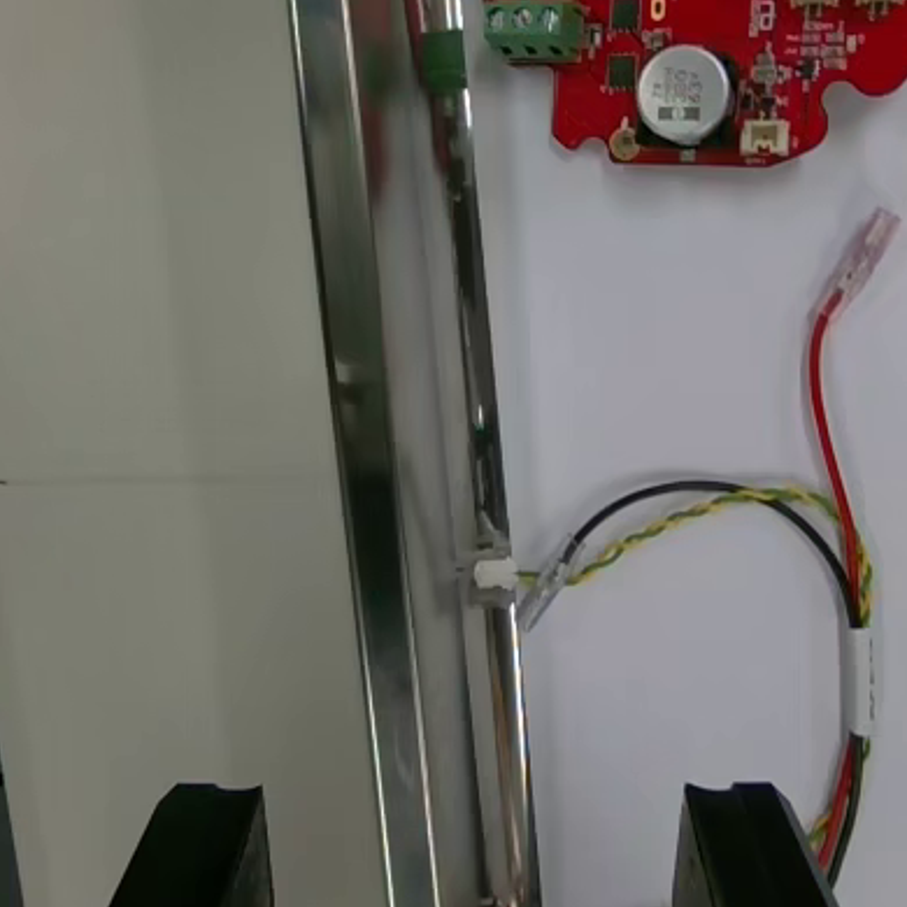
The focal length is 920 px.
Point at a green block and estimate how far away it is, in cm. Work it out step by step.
Position in the image: (510, 29)
Endpoints: (484, 32), (584, 32)
Span in pixels = 584 - 484 = 100 px
True span: about 1.9 cm
Depth = focal length * true span / span in pixels = 920 * 1.9 / 100 = 17.5 cm
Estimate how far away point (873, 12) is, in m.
0.158
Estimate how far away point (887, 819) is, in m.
0.193
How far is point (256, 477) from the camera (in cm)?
20.9
